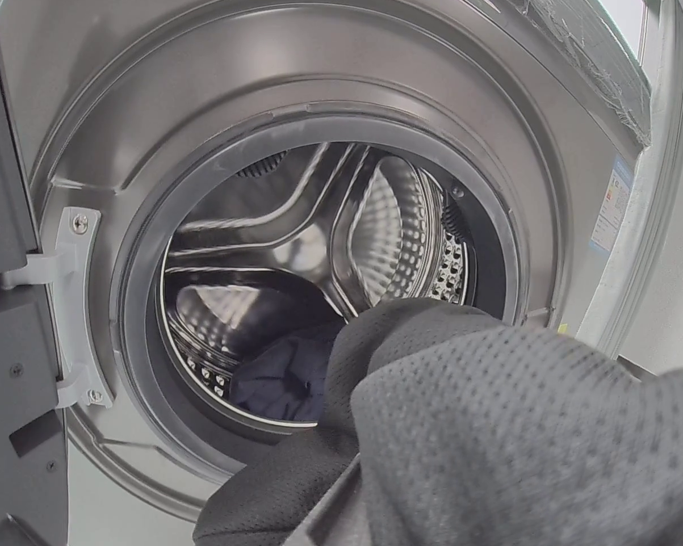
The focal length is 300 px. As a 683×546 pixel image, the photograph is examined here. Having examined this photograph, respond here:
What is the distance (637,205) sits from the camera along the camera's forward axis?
1.129m

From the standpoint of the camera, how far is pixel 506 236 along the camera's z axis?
0.210 m

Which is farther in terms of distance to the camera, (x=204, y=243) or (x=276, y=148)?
(x=204, y=243)

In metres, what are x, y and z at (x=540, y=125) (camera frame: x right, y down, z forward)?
(0.150, -0.121, 0.183)

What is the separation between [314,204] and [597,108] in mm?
379

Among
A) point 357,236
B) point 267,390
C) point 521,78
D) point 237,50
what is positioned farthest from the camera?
point 357,236

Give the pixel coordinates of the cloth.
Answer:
[570,487]

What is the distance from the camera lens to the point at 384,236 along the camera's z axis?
0.514 m

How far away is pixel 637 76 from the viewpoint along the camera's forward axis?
0.190 meters

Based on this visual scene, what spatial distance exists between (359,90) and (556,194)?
0.192 m

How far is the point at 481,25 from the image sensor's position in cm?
14.6

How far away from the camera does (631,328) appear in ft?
4.786

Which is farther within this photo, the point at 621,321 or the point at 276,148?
the point at 621,321

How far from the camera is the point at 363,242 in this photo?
0.500 meters

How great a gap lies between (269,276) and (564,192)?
16.13 inches

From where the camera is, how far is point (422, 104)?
169mm

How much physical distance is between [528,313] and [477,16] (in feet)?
0.874

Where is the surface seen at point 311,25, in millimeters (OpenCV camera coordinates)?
(-24, -136, 138)
